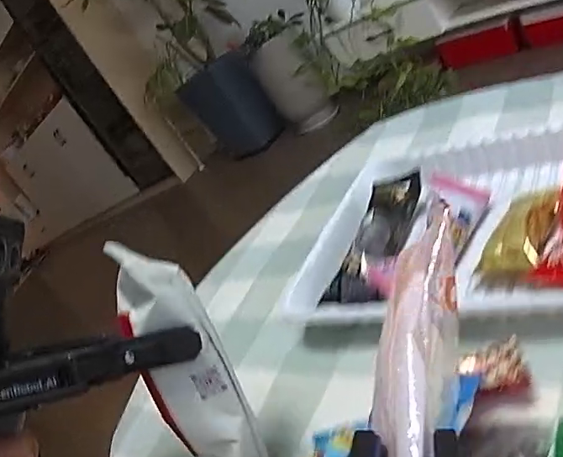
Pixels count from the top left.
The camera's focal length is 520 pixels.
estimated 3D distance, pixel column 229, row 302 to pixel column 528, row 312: 30.8 centimeters
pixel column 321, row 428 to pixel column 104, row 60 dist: 308.8 centimeters
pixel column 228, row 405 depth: 25.9 centimeters
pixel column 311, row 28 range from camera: 222.9 centimeters
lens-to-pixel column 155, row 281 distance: 25.0 centimeters
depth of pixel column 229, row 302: 50.8 centimeters
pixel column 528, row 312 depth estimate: 27.1 centimeters
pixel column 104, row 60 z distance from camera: 292.3 centimeters
